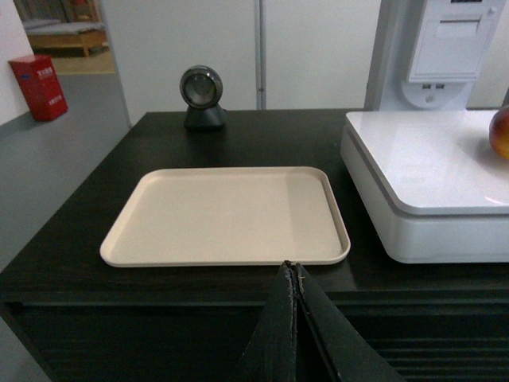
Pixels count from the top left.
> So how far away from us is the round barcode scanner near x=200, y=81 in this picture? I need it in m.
Its depth is about 0.681 meters.
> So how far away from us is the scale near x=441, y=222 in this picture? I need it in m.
Its depth is about 0.327 meters.
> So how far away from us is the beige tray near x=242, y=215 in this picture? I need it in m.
Its depth is about 0.459 meters.
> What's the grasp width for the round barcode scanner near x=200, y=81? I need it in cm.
It measures about 7.8 centimeters.
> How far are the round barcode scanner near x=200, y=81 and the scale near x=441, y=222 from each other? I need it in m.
They're about 0.547 meters apart.
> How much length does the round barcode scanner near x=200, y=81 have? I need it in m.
0.137 meters end to end.
